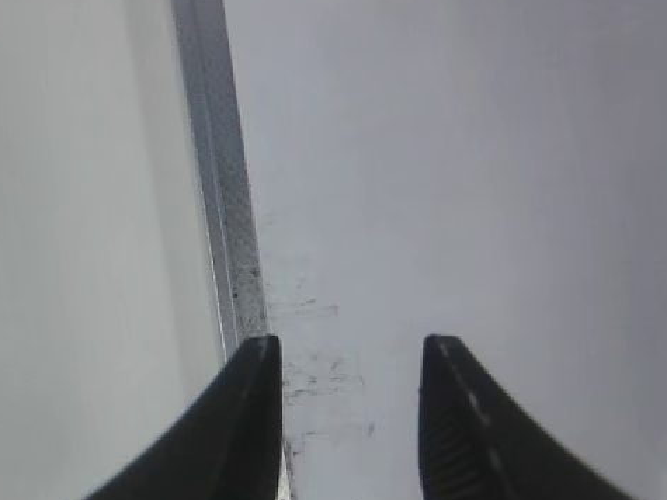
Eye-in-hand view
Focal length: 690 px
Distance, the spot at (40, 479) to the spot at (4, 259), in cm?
Close to 7.8 centimetres.
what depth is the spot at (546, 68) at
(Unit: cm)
Somewhere near 26.3 centimetres.
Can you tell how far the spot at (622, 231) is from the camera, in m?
0.278 metres or so.
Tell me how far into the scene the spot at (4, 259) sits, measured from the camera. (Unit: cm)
It's roughly 23.6 centimetres from the lens.
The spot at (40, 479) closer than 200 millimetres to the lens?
Nope.
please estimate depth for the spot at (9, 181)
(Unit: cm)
About 23.3 centimetres from the camera.
